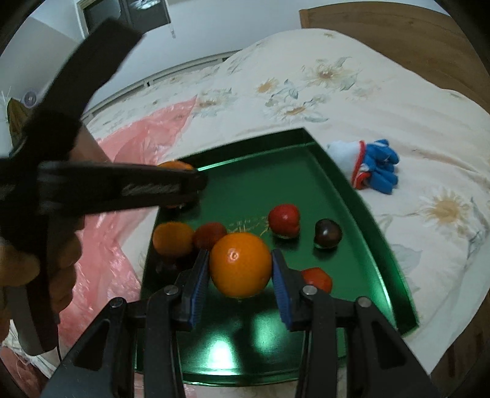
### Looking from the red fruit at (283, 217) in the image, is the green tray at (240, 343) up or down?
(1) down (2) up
1

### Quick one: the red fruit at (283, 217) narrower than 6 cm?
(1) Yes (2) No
1

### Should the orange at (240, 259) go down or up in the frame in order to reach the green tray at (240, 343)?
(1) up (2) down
2

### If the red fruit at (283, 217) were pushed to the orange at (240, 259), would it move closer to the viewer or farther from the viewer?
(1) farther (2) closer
2

